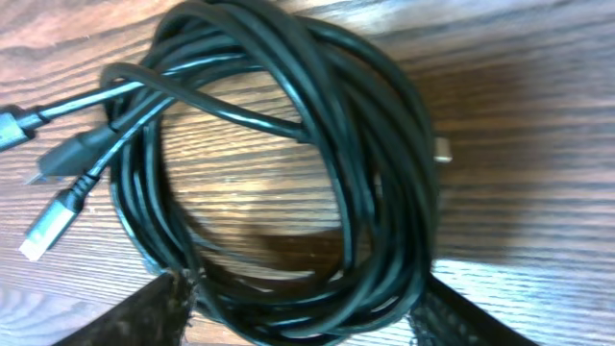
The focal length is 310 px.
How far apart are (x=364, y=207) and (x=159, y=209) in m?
0.094

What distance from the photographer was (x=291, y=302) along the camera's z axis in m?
0.112

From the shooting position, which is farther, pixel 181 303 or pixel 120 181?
pixel 120 181

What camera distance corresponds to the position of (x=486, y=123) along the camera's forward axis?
0.087 meters

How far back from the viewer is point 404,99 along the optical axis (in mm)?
83

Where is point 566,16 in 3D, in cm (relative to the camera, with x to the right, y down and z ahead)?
(6.3, -3.7, 7.4)

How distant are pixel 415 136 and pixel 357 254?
0.046m

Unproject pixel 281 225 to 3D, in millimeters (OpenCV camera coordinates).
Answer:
(-10, 22, 126)

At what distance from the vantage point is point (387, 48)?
0.091m

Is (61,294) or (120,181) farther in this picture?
(61,294)

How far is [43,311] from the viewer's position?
24.5cm

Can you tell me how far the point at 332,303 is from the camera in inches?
4.08

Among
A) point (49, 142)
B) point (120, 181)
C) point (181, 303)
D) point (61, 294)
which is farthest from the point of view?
point (61, 294)

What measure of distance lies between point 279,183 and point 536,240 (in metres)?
0.086

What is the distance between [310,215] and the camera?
0.120 metres

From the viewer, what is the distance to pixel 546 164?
8.6cm

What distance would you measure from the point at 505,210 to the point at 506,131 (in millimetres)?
24
